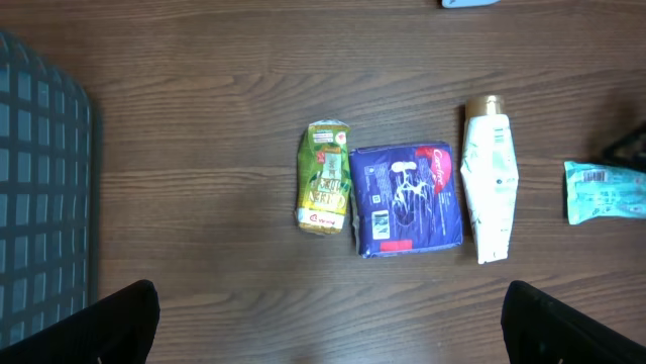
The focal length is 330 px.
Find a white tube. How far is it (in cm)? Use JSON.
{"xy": [490, 168], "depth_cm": 41.2}
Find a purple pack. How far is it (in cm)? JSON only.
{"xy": [407, 222], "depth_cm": 37.6}
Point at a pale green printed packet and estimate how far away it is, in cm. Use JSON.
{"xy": [607, 188], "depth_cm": 43.8}
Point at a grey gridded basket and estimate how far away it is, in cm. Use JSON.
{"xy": [50, 124], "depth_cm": 31.3}
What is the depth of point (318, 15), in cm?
44.5
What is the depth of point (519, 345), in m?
0.080
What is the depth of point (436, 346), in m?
0.432
